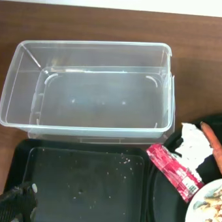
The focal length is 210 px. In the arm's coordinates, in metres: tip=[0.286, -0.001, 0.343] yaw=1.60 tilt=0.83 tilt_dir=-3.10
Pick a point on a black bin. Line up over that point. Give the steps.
Black bin: pixel (88, 189)
Going straight down, the gripper lands at: (141, 198)
Gap right in the image ≈ -0.110 m
Gap up in the image ≈ 0.016 m
Image right, in the arm's axes = (cos(yaw), sin(yaw)) = (cos(1.60), sin(1.60)) = (-0.029, 1.000)
Image up, in the arm's axes = (-sin(yaw), cos(yaw)) = (-1.000, -0.029)
Move = gap right · image right + gap up · image up = -0.110 · (-0.029, 1.000) + 0.016 · (-1.000, -0.029) = (-0.013, -0.110) m
New position = tip + move = (0.286, -0.001) + (-0.013, -0.110) = (0.273, -0.111) m
Distance to move = √((-0.013)² + (-0.110)²) = 0.111 m
Lined up already (within 0.02 m)? 0.111 ≥ 0.02, so no
